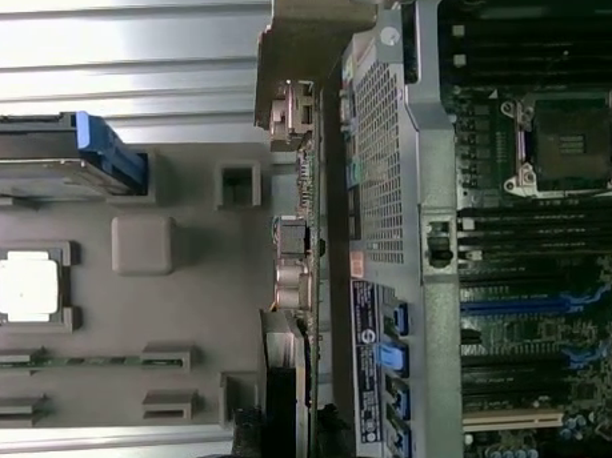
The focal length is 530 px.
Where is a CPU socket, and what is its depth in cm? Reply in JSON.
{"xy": [571, 133], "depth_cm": 37.7}
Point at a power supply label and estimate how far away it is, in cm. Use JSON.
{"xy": [366, 325], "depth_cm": 37.9}
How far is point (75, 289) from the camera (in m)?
0.386
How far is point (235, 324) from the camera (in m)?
0.391
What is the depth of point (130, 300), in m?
0.388
